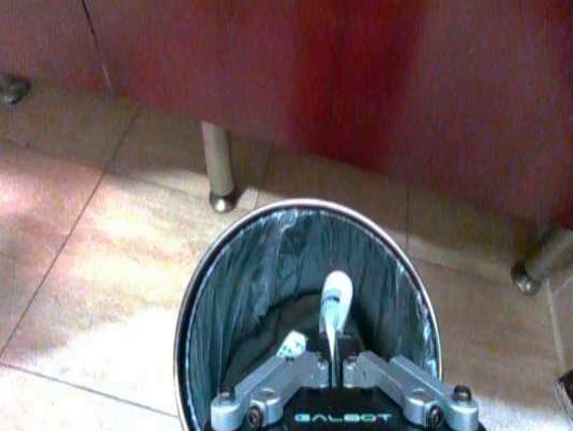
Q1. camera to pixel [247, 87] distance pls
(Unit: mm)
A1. About 475 mm.

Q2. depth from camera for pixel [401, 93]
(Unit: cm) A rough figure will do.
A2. About 42 cm.

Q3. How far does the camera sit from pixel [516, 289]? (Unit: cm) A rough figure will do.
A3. About 66 cm.

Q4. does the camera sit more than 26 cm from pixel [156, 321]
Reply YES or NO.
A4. YES.

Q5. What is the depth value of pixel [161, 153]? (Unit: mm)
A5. About 812 mm.

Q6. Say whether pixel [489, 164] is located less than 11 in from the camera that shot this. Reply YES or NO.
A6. NO.

